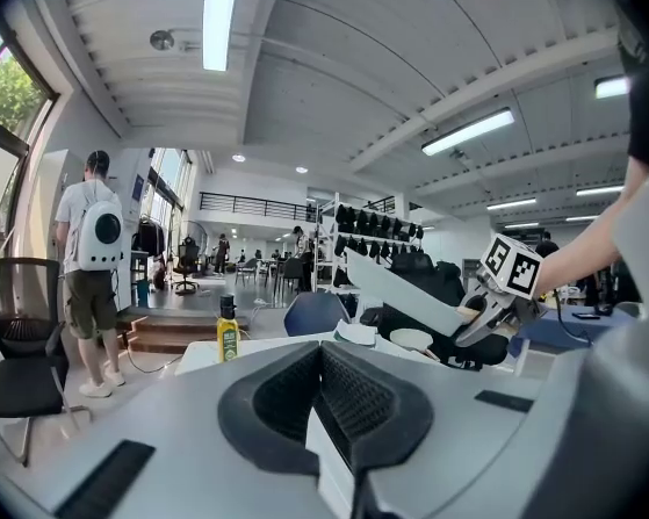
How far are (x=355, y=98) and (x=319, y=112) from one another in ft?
1.558

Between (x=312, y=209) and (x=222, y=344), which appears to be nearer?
(x=222, y=344)

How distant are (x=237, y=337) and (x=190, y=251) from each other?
399.2 centimetres

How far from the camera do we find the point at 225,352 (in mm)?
357

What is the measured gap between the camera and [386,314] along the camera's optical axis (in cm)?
136.5

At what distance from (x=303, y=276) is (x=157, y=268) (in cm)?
312.8

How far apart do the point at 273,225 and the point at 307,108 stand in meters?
3.118

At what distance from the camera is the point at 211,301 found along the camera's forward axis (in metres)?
2.741

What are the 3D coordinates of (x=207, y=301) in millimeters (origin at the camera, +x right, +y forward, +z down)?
(-2045, 2689, 746)

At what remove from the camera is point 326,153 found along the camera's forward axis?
8.815ft

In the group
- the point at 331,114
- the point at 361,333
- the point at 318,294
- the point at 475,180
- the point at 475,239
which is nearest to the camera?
the point at 361,333

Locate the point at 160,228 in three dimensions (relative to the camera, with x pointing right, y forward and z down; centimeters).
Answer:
(-342.5, 282.6, -64.2)

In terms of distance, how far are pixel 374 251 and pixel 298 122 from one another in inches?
82.55

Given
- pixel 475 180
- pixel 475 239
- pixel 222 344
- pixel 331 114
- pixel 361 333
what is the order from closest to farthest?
pixel 222 344 → pixel 361 333 → pixel 331 114 → pixel 475 180 → pixel 475 239

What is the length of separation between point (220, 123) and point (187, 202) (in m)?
3.571

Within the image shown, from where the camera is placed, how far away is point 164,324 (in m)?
1.600

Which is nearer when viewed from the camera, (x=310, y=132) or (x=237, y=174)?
(x=310, y=132)

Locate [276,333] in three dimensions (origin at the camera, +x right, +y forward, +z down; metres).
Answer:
(-0.620, 2.173, 0.983)

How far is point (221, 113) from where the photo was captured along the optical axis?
5.330 feet

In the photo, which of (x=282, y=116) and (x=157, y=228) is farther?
(x=157, y=228)

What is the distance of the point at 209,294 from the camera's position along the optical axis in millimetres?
3097

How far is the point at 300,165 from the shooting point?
8.381 feet

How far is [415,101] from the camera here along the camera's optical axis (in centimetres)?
144.5
